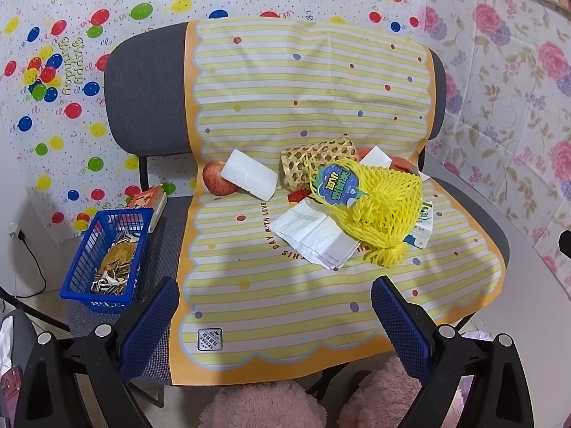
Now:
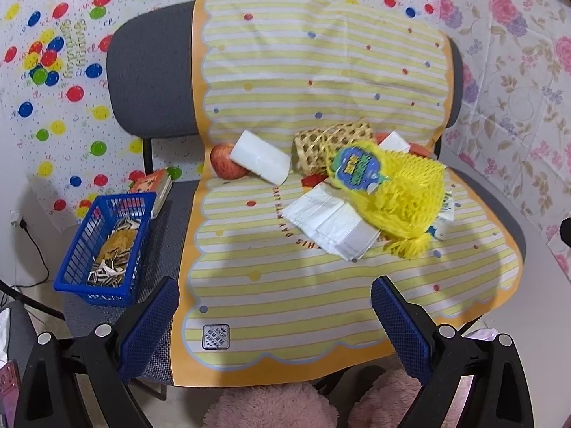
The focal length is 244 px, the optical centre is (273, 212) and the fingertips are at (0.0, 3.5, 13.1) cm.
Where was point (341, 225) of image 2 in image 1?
[323, 237]
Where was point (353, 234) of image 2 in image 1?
[334, 246]
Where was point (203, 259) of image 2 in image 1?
[197, 270]
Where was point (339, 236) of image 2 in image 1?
[321, 247]
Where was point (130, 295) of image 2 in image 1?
[132, 302]
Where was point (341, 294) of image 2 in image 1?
[323, 300]
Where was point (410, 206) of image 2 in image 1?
[388, 218]
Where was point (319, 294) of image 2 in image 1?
[303, 300]
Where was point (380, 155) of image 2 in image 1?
[359, 171]
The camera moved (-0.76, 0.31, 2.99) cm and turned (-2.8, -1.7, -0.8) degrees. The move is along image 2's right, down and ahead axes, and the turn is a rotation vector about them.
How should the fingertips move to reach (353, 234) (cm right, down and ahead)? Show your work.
In image 1: (334, 246)
Lens distortion: too large to triangulate
Depth ~ 29.6 cm
Right of the camera ~ 10.1 cm
Down from the camera ~ 2.9 cm
From the fingertips = (right, down, depth) - fingertips = (10.1, 2.9, 29.6) - (0.0, 3.5, 13.1) = (10.1, -0.6, 16.5) cm
If I closed now, would that point be between the fingertips? no
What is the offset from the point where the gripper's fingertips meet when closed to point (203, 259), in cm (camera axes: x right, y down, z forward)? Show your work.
In image 1: (197, 270)
Lens distortion: small
With the camera's turn undone = (197, 270) rotated by (2.8, 1.7, 0.8) degrees = (205, 256)
Disparity in y = 256 - 259 = -3 px, too small to triangulate
Depth ~ 30.4 cm
Right of the camera ~ -9.2 cm
Down from the camera ~ 6.2 cm
From the fingertips = (right, down, depth) - fingertips = (-9.2, 6.2, 30.4) - (0.0, 3.5, 13.1) = (-9.2, 2.7, 17.3) cm
If I closed now, would that point be between the fingertips? no
